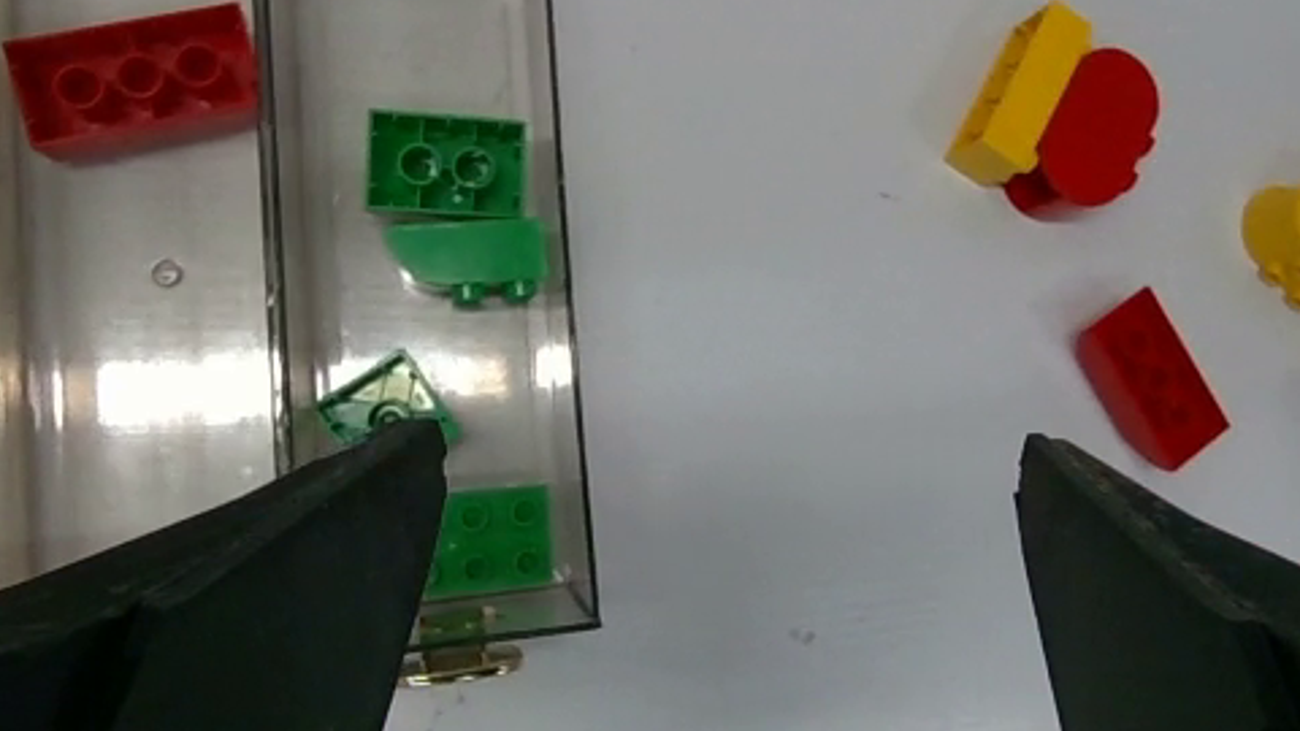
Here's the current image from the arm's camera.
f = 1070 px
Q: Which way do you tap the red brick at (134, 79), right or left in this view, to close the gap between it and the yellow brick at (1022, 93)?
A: Right
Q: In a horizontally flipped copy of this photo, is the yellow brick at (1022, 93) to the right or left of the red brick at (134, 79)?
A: Left
